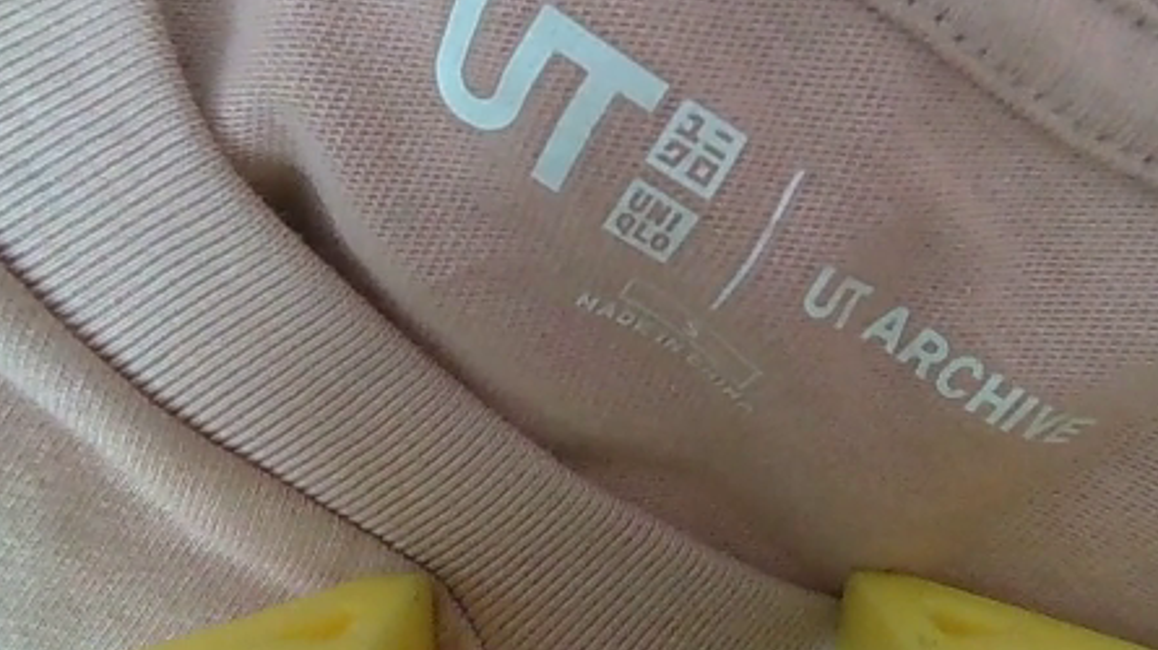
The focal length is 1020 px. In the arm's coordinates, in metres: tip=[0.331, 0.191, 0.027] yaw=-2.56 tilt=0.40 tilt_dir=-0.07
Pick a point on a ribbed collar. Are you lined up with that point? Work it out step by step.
Ribbed collar: at (136, 326)
Where the gripper would land: (641, 618)
Offset right in the image ≈ -0.041 m
Offset up in the image ≈ 0.028 m
Image right, in the arm's axes = (cos(yaw), sin(yaw)) = (cos(-2.56), sin(-2.56)) = (-0.836, -0.549)
Image up, in the arm's axes = (-sin(yaw), cos(yaw)) = (0.549, -0.836)
Move = offset right · image right + offset up · image up = -0.041 · (-0.836, -0.549) + 0.028 · (0.549, -0.836) = (0.050, -0.001) m
New position = tip + move = (0.331, 0.191) + (0.050, -0.001) = (0.381, 0.190) m
Distance to move = √(0.050² + (-0.001)²) = 0.050 m
Lined up (within 0.02 m)? 0.050 ≥ 0.02, so no
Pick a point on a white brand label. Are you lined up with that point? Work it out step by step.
White brand label: at (579, 100)
Where the gripper would land: (641, 618)
Offset right in the image ≈ -0.003 m
Offset up in the image ≈ 0.048 m
Image right, in the arm's axes = (cos(yaw), sin(yaw)) = (cos(-2.56), sin(-2.56)) = (-0.836, -0.549)
Image up, in the arm's axes = (-sin(yaw), cos(yaw)) = (0.549, -0.836)
Move = offset right · image right + offset up · image up = -0.003 · (-0.836, -0.549) + 0.048 · (0.549, -0.836) = (0.029, -0.038) m
New position = tip + move = (0.331, 0.191) + (0.029, -0.038) = (0.360, 0.153) m
Distance to move = √(0.029² + (-0.038)²) = 0.048 m
Lined up (within 0.02 m)? 0.048 ≥ 0.02, so no
